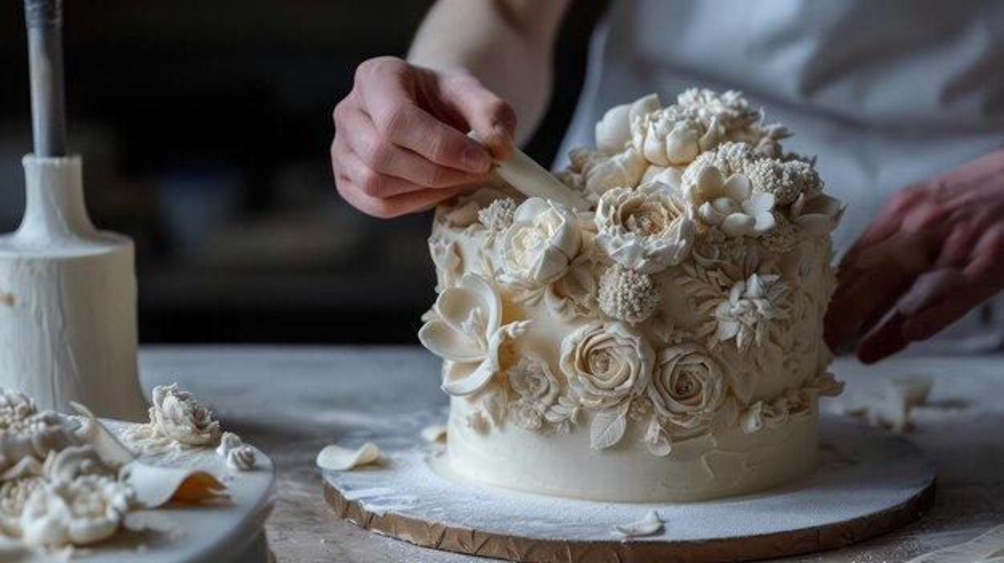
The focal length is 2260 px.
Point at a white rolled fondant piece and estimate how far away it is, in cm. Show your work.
Pixel: (534, 180)
Edge pixels: (467, 133), (587, 209)
Size in pixels = √((587 - 467)² + (209 - 133)²) = 142 px
Physical size ≈ 7.5 cm
Distance = focal length × physical size / size in pixels = 2260 × 7.5 / 142 = 119.4 cm
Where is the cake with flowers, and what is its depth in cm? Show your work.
Pixel: (640, 311)
Edge pixels: (448, 465), (817, 174)
Size in pixels = √((817 - 448)² + (465 - 174)²) = 470 px
Physical size ≈ 24.3 cm
Distance = focal length × physical size / size in pixels = 2260 × 24.3 / 470 = 116.8 cm
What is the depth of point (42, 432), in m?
0.949
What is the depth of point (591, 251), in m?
1.145
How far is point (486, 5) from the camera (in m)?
1.574
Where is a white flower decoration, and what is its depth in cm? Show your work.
Pixel: (469, 334)
Edge pixels: (462, 395), (473, 275)
Size in pixels = √((473 - 462)² + (395 - 275)²) = 121 px
Physical size ≈ 6.3 cm
Distance = focal length × physical size / size in pixels = 2260 × 6.3 / 121 = 117.7 cm
